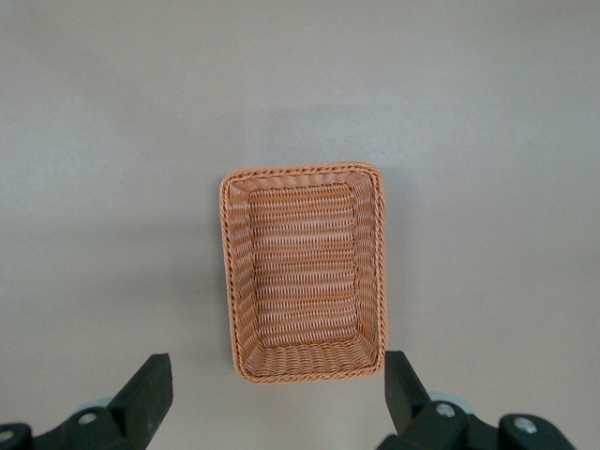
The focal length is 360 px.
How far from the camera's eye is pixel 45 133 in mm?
581

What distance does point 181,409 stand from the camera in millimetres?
648

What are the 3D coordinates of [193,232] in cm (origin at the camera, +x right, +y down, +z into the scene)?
(-18.1, 1.1, 60.4)

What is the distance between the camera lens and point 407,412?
0.382 ft

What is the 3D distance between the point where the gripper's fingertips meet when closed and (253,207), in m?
0.448

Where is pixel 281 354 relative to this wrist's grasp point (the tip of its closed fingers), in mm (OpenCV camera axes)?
(-25, 162, 461)

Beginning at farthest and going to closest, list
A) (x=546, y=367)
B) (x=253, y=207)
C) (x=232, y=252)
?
(x=546, y=367) → (x=253, y=207) → (x=232, y=252)

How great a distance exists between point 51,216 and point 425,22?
682 millimetres

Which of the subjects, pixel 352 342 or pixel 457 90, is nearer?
pixel 457 90

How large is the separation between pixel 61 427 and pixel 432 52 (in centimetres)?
63.1

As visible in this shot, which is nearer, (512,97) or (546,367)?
(512,97)

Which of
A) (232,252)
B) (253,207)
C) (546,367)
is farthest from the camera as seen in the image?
(546,367)

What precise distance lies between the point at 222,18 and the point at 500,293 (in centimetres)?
64.2

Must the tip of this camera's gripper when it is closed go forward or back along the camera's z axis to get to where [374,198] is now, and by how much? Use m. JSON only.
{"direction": "forward", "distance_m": 0.375}

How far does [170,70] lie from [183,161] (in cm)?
14.2

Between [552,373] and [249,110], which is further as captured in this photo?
[552,373]

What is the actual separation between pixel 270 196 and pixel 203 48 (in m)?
0.253

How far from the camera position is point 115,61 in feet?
1.855

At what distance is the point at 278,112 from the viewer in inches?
22.73

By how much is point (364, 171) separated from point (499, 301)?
13.35 inches

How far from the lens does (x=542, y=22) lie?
55.9 centimetres

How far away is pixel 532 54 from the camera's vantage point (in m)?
0.566

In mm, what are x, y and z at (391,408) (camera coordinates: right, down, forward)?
(34, 70, 138)

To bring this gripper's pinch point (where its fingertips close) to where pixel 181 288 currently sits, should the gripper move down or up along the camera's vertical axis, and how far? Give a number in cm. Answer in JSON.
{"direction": "down", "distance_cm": 4.6}

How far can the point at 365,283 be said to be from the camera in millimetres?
594

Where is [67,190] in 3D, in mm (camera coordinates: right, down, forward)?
(-388, -59, 595)

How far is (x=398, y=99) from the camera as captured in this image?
57.6cm
